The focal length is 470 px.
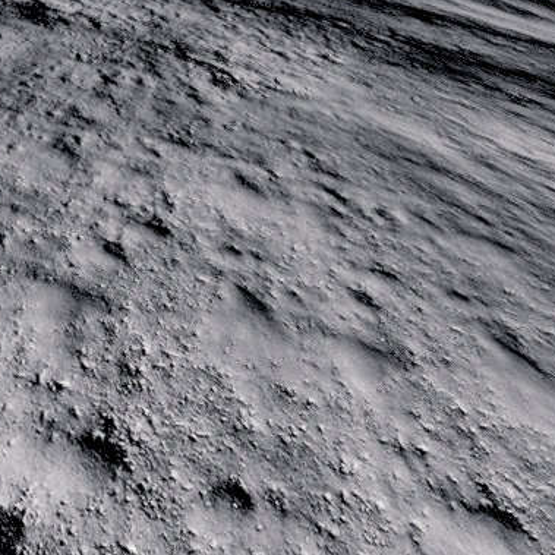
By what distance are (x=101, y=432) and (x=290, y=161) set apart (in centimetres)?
888

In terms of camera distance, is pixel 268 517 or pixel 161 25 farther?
pixel 161 25

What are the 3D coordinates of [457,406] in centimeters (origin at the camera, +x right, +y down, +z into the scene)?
(226, 158, 680)

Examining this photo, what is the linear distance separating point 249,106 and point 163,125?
424cm

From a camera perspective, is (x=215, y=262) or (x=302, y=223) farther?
(x=302, y=223)

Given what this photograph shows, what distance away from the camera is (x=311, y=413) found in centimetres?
590

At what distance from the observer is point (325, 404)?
6.08 m

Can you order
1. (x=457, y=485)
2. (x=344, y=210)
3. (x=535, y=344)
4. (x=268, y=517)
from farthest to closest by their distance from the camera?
(x=344, y=210), (x=535, y=344), (x=457, y=485), (x=268, y=517)

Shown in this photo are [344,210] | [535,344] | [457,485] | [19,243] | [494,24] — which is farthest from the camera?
[494,24]

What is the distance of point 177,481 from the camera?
15.5ft

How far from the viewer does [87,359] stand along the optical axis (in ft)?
17.8

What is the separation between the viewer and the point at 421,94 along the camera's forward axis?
23.0 metres

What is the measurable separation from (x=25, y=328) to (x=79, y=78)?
11088 millimetres

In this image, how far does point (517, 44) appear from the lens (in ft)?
130

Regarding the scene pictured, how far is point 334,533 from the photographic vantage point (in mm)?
4900

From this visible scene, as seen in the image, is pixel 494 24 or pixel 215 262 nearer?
pixel 215 262

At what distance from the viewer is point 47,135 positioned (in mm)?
9676

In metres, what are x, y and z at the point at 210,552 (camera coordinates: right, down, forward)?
(-0.62, 2.30, 4.37)

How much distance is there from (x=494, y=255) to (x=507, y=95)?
65.7 feet

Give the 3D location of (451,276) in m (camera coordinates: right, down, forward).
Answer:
(3.23, -0.13, 9.56)

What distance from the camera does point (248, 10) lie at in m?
32.0

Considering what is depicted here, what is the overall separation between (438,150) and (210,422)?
14.0m

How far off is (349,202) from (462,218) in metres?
2.96
